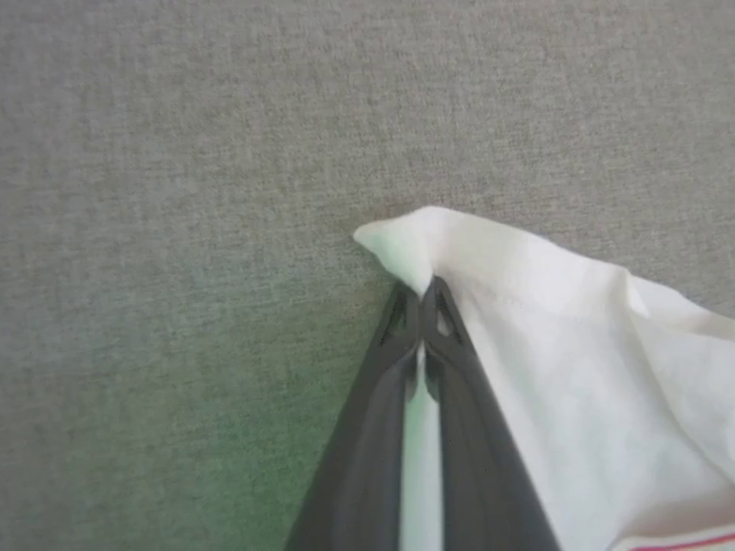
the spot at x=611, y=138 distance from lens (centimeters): 9
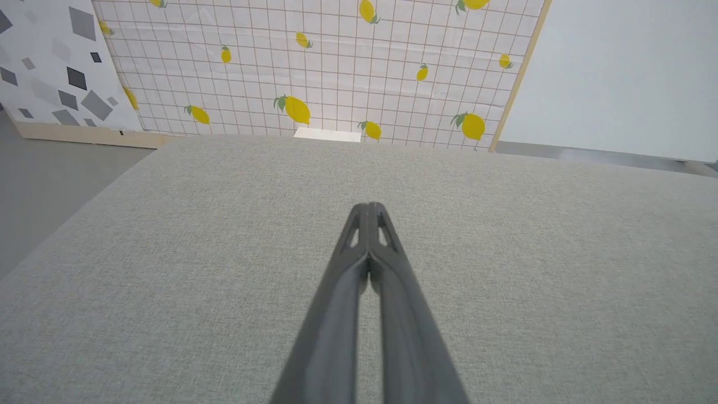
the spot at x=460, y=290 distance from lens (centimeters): 22
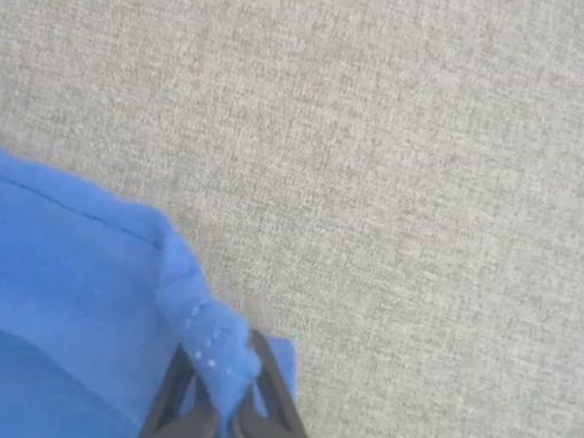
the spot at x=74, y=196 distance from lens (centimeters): 15
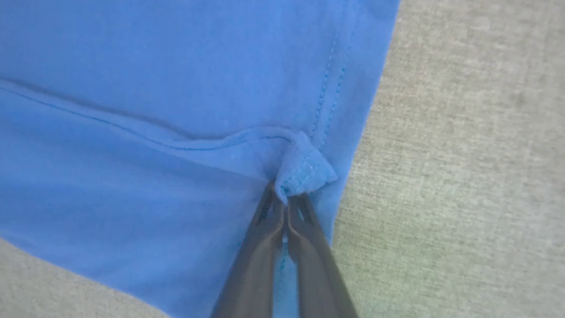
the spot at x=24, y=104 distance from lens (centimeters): 10
